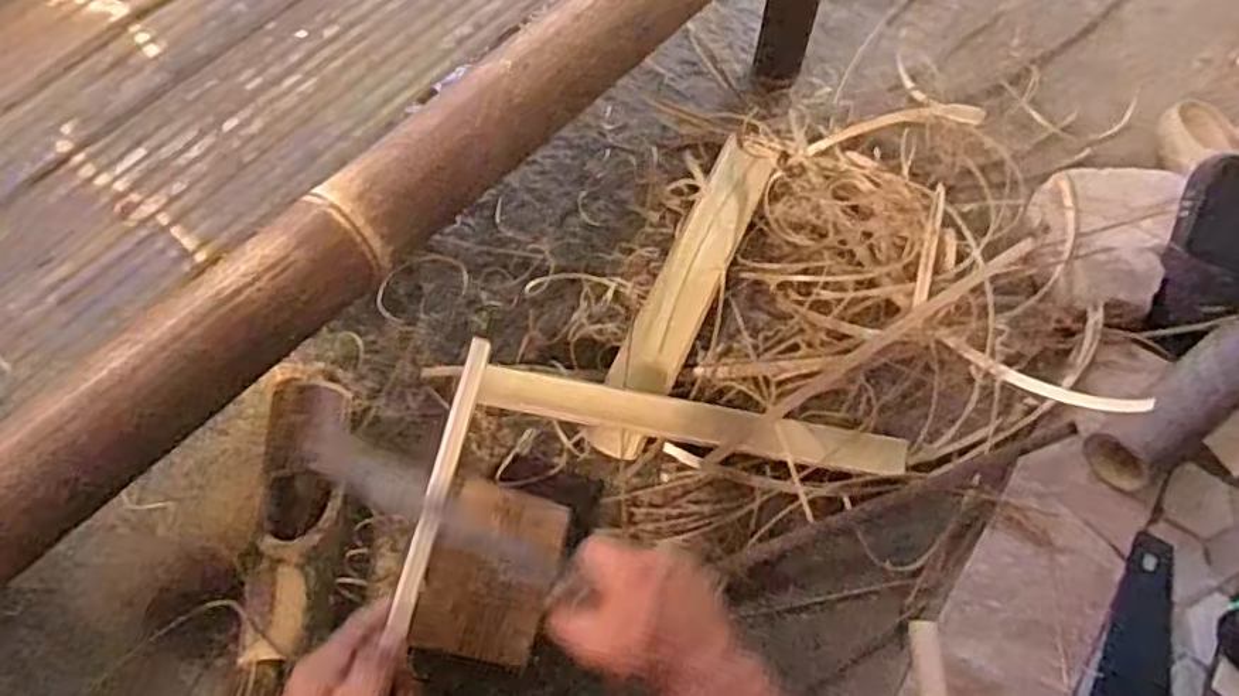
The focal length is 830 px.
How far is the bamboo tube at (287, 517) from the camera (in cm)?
85.0
